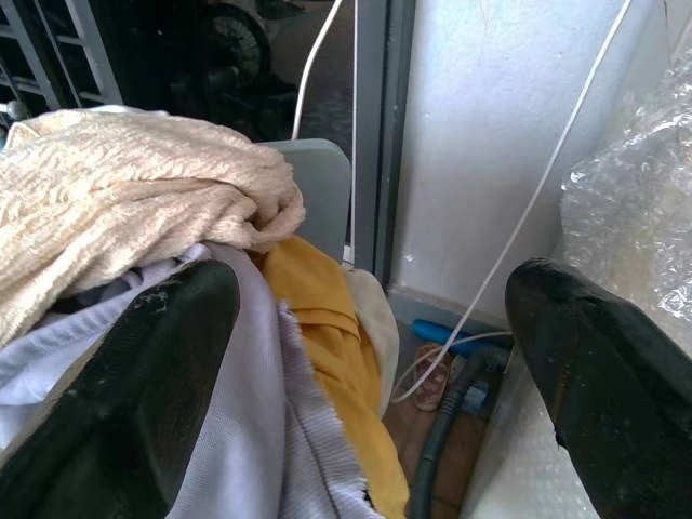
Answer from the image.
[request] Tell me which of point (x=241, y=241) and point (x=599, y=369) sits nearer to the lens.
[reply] point (x=599, y=369)
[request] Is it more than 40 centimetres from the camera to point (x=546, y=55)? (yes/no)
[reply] Yes
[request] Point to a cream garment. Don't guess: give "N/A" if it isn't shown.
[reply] (x=129, y=184)
